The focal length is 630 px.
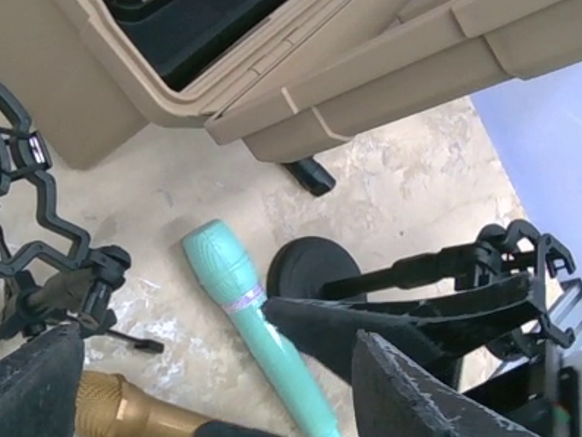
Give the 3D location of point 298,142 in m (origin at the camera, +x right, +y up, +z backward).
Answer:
(0.003, 0.037, -0.313)

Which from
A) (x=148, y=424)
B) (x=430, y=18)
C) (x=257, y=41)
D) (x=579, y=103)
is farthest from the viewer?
(x=579, y=103)

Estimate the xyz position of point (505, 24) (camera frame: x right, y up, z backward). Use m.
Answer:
(0.072, 0.066, -0.219)

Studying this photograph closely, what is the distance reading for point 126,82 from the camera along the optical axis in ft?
1.10

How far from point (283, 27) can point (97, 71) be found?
0.402 ft

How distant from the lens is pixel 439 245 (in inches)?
28.49

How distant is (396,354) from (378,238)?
1.789 ft

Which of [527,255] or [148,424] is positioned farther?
[527,255]

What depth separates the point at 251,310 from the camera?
1.641 ft

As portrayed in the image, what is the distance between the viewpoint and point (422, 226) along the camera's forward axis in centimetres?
71.5

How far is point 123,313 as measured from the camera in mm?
471

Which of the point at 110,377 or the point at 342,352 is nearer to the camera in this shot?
the point at 342,352

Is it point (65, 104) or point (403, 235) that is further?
point (403, 235)

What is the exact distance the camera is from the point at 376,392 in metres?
0.12

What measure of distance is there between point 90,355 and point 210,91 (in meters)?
0.22

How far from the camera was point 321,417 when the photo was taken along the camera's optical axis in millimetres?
528

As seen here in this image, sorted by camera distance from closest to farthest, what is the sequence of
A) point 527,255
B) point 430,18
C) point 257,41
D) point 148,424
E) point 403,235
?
point 430,18, point 257,41, point 148,424, point 527,255, point 403,235

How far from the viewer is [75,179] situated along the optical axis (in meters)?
0.47

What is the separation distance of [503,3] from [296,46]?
19.8 centimetres

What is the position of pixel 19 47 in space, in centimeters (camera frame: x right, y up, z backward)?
(-17.6, 11.0, -39.8)

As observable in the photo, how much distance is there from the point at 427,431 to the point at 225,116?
24.9cm

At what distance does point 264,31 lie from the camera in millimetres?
404

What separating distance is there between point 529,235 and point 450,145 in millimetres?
312
